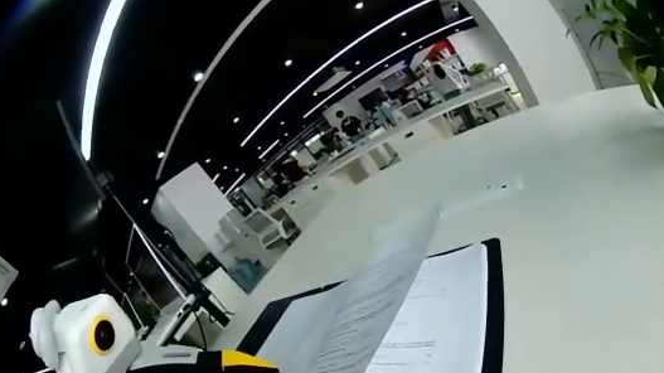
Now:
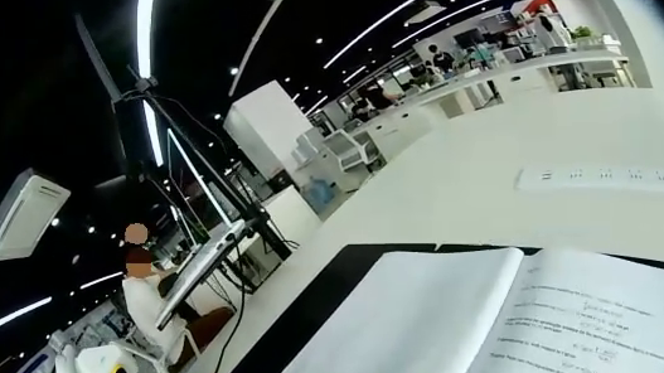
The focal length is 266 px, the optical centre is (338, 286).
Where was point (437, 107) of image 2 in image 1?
[344, 175]
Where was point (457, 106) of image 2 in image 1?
[363, 170]
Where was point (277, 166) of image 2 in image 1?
[203, 250]
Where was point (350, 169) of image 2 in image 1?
[272, 245]
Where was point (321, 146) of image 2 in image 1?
[243, 226]
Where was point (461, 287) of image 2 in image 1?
[330, 305]
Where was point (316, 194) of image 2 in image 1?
[243, 274]
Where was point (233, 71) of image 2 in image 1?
[160, 154]
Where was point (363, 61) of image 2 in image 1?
[276, 135]
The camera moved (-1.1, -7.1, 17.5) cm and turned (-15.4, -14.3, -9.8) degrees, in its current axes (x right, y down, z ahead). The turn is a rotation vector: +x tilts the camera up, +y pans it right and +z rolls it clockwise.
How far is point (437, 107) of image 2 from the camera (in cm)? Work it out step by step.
Same point in image 1: (344, 175)
Lens distortion: too large to triangulate
Estimated depth ~ 204.3 cm
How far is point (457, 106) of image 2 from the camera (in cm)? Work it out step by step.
Same point in image 1: (363, 170)
Lens distortion: too large to triangulate
Estimated depth ~ 218.2 cm
